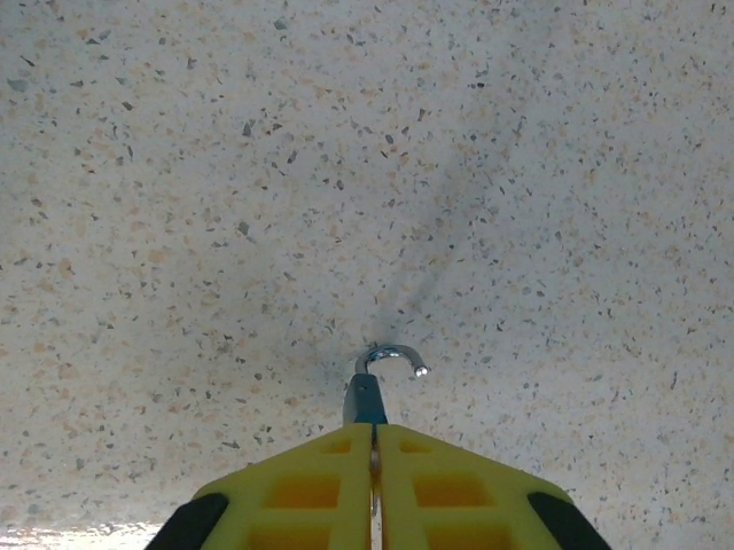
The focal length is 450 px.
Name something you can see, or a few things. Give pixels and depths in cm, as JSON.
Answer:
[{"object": "padlock", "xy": [364, 401], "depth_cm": 12.4}]

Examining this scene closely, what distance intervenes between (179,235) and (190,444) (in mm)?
64

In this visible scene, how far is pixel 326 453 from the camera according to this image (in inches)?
3.02

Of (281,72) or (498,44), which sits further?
(498,44)

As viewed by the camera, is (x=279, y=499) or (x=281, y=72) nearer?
(x=279, y=499)

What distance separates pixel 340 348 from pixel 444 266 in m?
0.048

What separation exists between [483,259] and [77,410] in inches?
5.54

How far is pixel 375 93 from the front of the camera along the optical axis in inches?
6.12

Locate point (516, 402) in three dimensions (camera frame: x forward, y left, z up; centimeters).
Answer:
(17.2, -5.7, -4.7)

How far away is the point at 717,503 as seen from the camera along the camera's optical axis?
0.204 meters

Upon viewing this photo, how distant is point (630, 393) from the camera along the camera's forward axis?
18.9 centimetres

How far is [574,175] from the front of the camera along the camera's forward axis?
0.592ft

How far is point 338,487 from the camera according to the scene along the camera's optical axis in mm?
67

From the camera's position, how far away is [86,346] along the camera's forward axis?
5.08 inches

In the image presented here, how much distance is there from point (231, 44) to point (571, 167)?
5.30 inches

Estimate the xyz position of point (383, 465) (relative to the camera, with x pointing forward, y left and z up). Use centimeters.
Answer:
(7.2, -0.2, -3.0)

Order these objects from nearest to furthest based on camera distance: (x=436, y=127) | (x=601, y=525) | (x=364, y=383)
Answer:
(x=364, y=383) < (x=436, y=127) < (x=601, y=525)

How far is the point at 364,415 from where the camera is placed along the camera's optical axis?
0.379 ft
